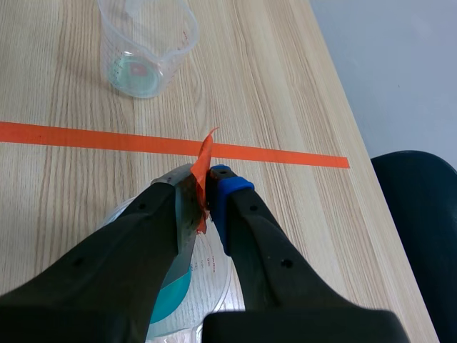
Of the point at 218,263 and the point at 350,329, the point at 350,329 is higher.
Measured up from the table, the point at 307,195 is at 0.0cm.
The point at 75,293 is 20.4cm above the table.
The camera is 27.2cm above the table.
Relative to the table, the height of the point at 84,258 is 19.6cm.
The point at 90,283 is 20.3cm above the table.
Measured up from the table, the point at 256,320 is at 22.9cm.
